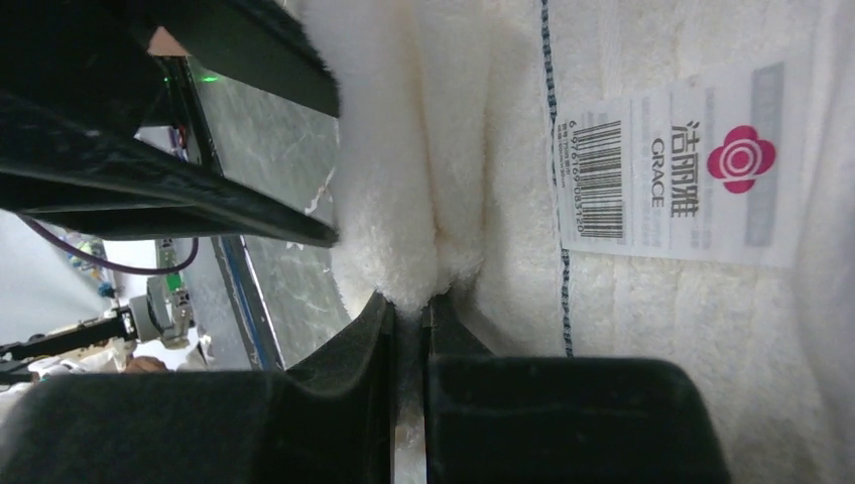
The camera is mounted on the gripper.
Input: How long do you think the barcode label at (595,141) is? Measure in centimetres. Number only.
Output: 2.3
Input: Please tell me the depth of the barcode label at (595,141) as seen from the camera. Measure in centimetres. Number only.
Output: 8.9
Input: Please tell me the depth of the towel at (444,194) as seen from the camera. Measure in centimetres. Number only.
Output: 11.9
